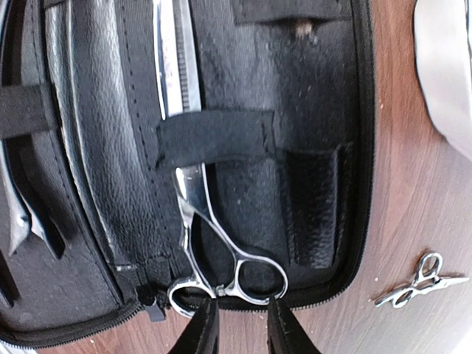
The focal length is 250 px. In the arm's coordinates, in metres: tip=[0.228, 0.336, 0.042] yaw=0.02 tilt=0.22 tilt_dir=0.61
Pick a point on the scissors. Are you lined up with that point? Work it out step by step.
Scissors: pixel (174, 43)
Spot straight below the gripper: (236, 281)
Gap right in the image ≈ -0.020 m
Gap up in the image ≈ 0.100 m
Image right, in the arm's axes = (cos(yaw), sin(yaw)) = (cos(0.02), sin(0.02)) = (1.000, 0.020)
Image up, in the arm's axes = (-sin(yaw), cos(yaw)) = (-0.020, 1.000)
Move = gap right * image right + gap up * image up = -0.020 * (1.000, 0.020) + 0.100 * (-0.020, 1.000) = (-0.022, 0.100) m
New position = tip + move = (0.228, 0.336) + (-0.022, 0.100) = (0.206, 0.436) m
Length of the move = sqrt((-0.022)^2 + 0.100^2) = 0.102 m
Lined up (within 0.02 m)? 0.102 >= 0.02, so no
